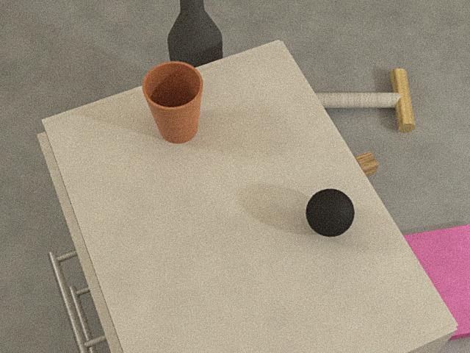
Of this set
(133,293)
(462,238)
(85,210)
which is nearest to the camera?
(133,293)

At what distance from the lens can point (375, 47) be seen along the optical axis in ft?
3.85

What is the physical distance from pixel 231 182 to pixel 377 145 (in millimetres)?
376

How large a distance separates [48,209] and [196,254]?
371 mm

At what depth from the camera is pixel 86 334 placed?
85.2 cm

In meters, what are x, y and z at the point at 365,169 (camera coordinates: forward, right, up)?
(1.016, 0.195, 0.010)

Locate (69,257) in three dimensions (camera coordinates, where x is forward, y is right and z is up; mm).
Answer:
(792, -193, -95)

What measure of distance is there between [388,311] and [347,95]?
1.553 feet

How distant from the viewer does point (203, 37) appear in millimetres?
904

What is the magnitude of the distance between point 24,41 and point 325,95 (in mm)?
532

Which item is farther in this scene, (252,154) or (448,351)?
(448,351)

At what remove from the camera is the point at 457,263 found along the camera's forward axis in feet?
3.09

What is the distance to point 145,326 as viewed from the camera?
2.265 ft

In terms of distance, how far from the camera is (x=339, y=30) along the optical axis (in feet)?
3.91

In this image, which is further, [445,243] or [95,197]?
[445,243]

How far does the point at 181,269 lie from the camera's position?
72.2cm

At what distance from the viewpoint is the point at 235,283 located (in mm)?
714
